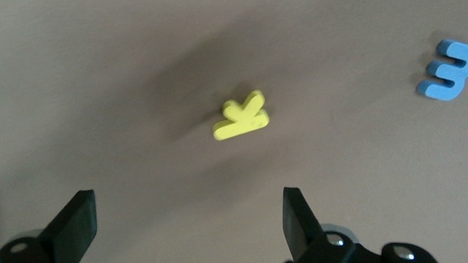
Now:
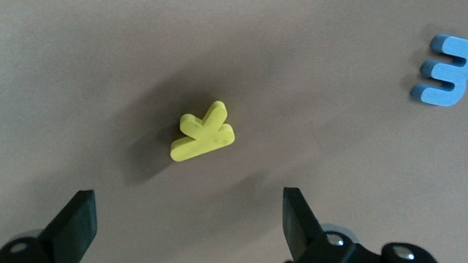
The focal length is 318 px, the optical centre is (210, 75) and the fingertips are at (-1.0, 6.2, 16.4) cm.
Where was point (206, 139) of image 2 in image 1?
[244, 122]
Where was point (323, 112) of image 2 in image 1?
[340, 101]
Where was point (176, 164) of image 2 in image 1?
[217, 141]
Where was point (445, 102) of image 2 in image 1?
[446, 97]
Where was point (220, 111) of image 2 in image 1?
[258, 99]
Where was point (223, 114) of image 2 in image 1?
[261, 102]
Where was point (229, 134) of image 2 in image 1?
[264, 118]
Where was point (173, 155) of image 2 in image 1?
[216, 134]
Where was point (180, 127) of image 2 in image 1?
[224, 111]
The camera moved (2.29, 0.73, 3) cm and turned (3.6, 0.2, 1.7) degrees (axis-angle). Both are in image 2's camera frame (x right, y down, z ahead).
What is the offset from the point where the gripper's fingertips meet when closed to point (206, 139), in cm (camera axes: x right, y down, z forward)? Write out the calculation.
Same point in image 1: (244, 122)
Lens distortion: small
Without the rotation = (244, 122) rotated by (-3.6, -0.2, -1.7) degrees = (245, 142)
Disparity in x = 245 - 206 = 39 px
Pixels from centre = 245 - 210 = 35 px
Depth = (focal length * move right - pixels from centre * move ahead) / disparity = (318 * 2.29 - 35 * 3) / 39 = (728.22 - 105) / 39 = 623.22 / 39 = 16.0 cm
Right of the camera = (x - centre x) * depth / focal length = (206 - 210) * 16.0 / 318 = -0.2 cm
Down from the camera = (y - centre y) * depth / focal length = (139 - 75) * 16.0 / 318 = 3.2 cm
Offset = (right, down, depth) - fingertips = (-0.2, 3.2, 16.0) - (-1.0, 6.2, 16.4) = (0.8, -3.0, -0.4) cm
Would closing now pinch that exact spot? no
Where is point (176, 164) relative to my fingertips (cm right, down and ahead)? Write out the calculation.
Same point in image 1: (217, 141)
Lens distortion: small
Without the rotation = (217, 141) rotated by (-3.6, -0.2, -1.7) degrees = (218, 162)
Disparity in x = 218 - 176 = 42 px
Pixels from centre = 218 - 210 = 8 px
Depth = (focal length * move right - pixels from centre * move ahead) / disparity = (318 * 2.29 - 8 * 3) / 42 = (728.22 - 24) / 42 = 704.22 / 42 = 16.8 cm
Right of the camera = (x - centre x) * depth / focal length = (176 - 210) * 16.8 / 318 = -1.8 cm
Down from the camera = (y - centre y) * depth / focal length = (164 - 75) * 16.8 / 318 = 4.7 cm
Offset = (right, down, depth) - fingertips = (-1.8, 4.7, 16.8) - (-1.0, 6.2, 16.4) = (-0.8, -1.5, 0.4) cm
Would closing now pinch that exact spot? maybe
